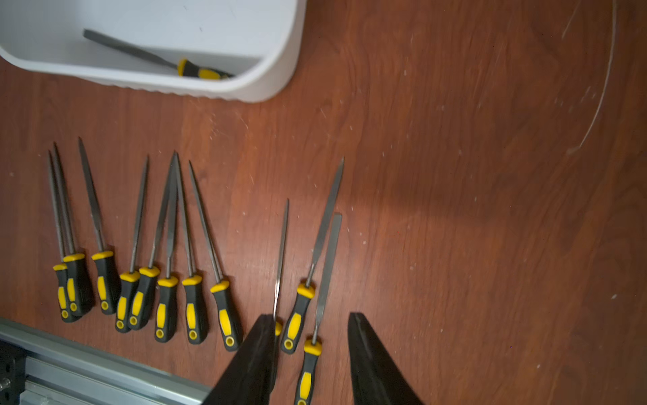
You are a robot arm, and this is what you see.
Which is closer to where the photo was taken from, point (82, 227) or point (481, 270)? Point (481, 270)
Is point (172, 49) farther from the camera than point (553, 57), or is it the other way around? Point (172, 49)
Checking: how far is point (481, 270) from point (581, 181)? 10.1 cm
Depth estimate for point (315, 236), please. 21.3 cm
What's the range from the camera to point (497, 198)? 19.2 cm
